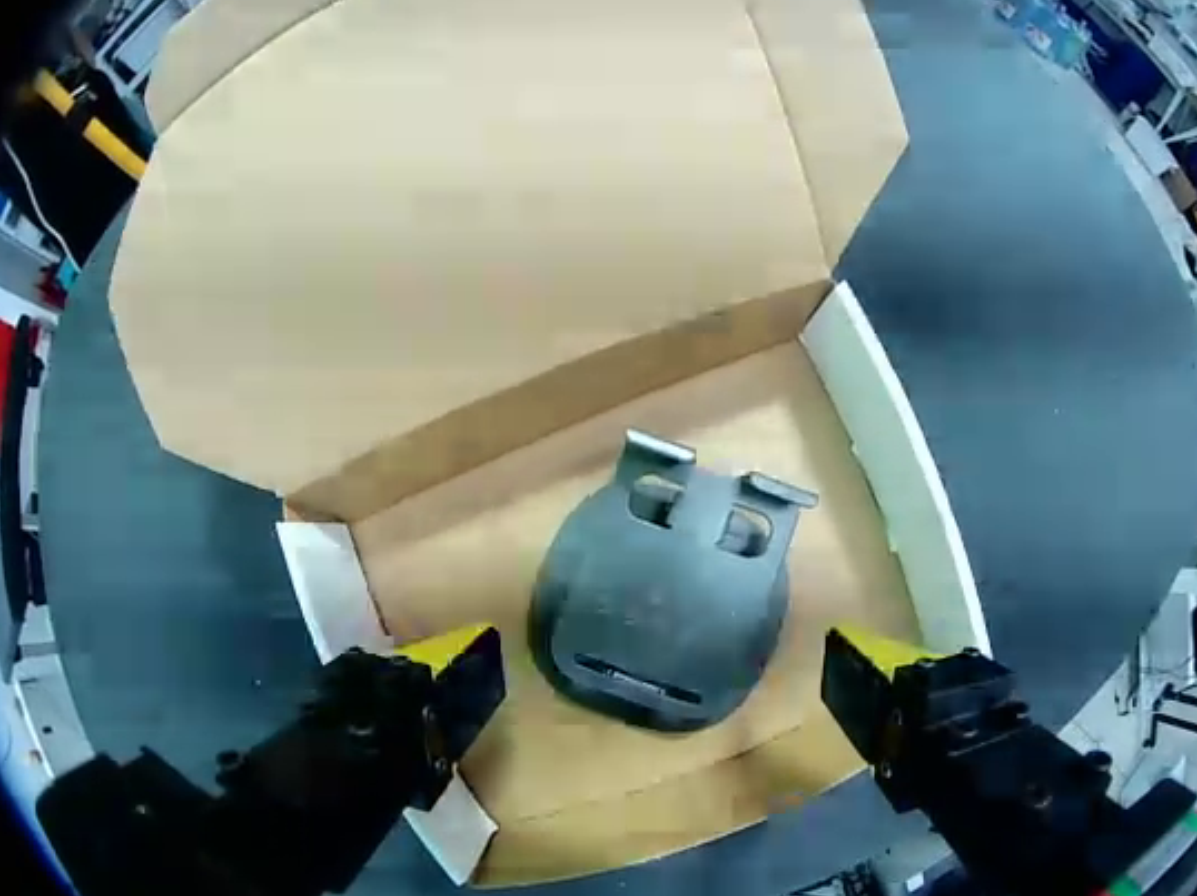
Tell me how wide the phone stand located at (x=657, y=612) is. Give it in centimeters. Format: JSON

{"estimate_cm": 7.7}

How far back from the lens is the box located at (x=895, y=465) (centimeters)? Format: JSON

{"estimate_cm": 13.4}

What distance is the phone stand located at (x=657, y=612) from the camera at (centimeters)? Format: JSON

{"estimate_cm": 13.2}

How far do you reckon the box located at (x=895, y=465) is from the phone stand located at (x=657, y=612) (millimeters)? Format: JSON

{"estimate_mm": 85}

